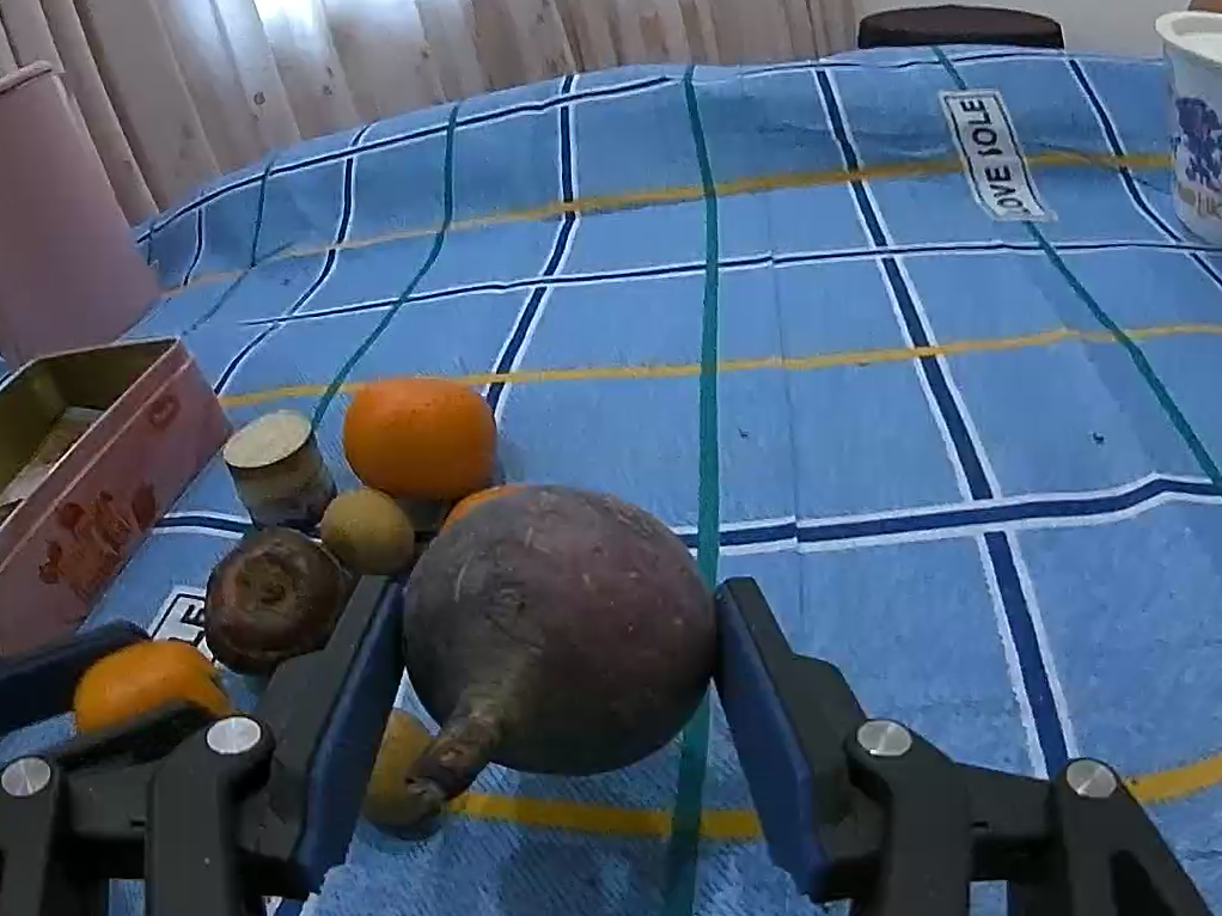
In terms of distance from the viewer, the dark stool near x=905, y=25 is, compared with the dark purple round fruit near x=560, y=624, farther.
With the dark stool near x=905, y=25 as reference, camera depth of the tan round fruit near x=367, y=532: closer.
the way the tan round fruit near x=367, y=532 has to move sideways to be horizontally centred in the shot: right.
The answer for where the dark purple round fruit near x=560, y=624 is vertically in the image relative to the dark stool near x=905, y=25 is down.
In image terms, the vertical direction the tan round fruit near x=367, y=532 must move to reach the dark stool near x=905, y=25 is up.
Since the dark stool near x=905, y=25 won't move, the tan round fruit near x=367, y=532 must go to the right in the image to meet it.
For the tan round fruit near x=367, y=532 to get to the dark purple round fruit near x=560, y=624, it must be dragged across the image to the right.
